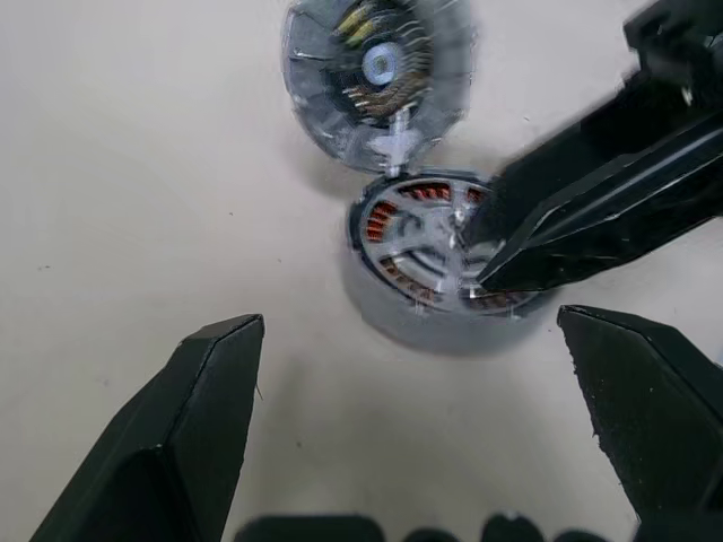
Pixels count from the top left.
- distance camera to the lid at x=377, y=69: 18.2 centimeters.
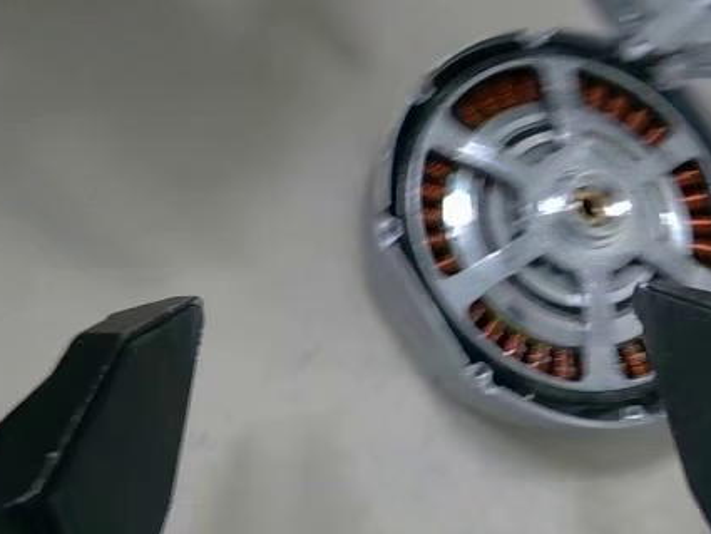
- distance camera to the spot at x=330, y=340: 16.4 centimeters.
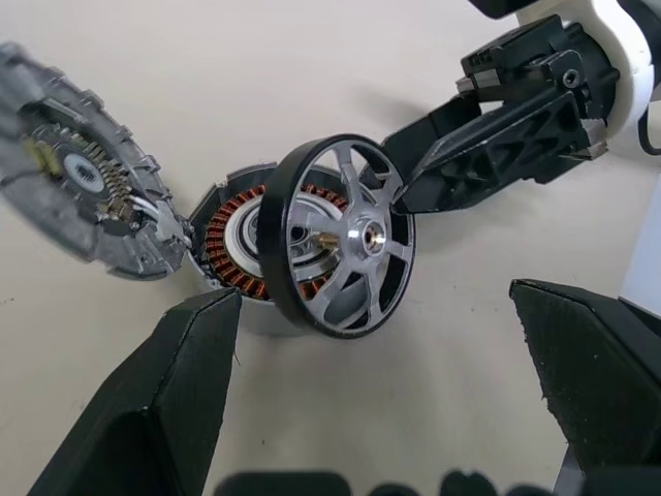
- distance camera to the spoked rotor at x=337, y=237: 15.1 centimeters.
